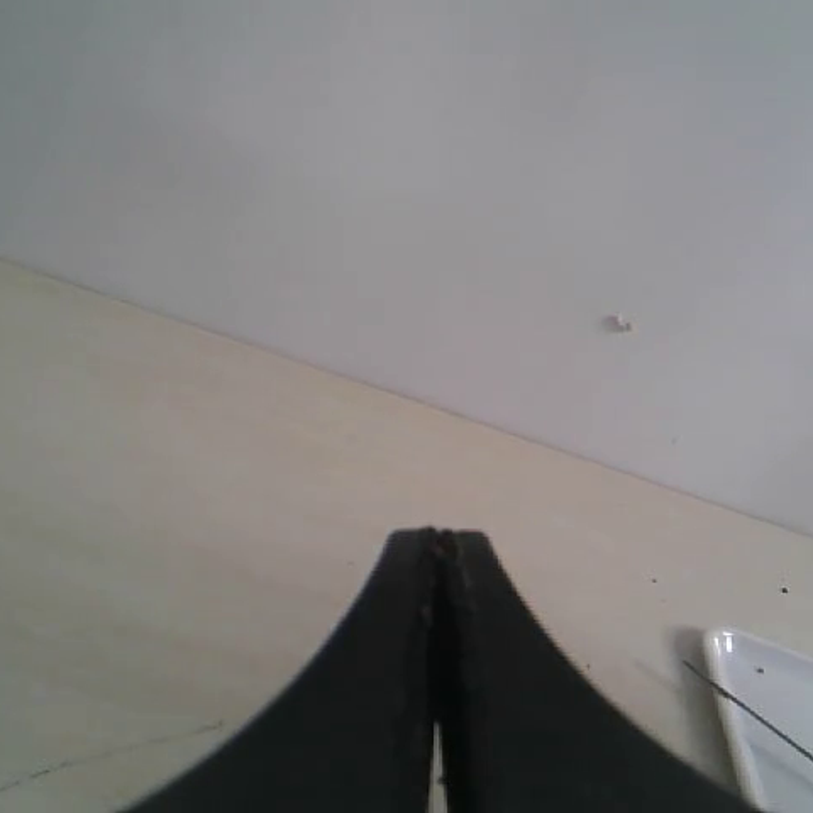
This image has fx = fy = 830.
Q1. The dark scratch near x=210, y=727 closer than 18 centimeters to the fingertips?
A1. No

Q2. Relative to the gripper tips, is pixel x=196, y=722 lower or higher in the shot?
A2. Lower

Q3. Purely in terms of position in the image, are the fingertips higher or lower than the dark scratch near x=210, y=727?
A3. Higher

